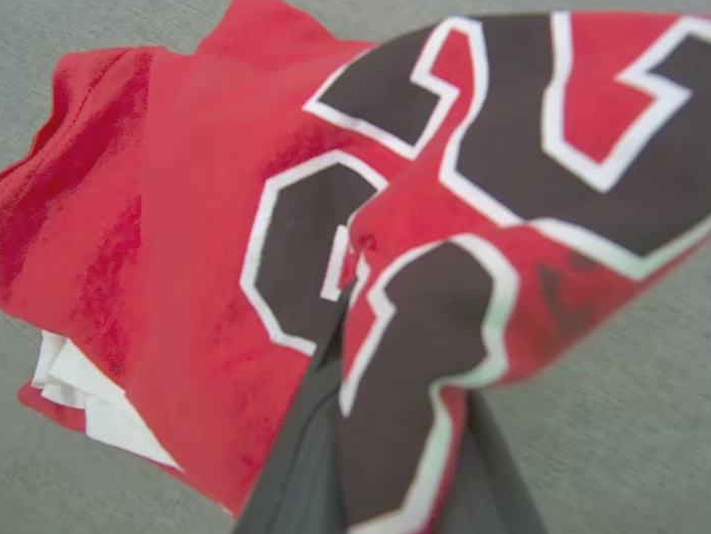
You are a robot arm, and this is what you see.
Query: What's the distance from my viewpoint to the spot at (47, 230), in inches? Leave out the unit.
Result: 6
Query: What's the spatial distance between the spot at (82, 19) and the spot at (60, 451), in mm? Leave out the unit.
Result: 200
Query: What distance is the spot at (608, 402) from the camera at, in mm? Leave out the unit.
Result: 173
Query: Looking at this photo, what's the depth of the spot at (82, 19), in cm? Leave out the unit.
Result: 24
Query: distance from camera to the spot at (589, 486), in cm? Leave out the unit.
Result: 17
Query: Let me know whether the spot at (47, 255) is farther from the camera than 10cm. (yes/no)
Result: yes
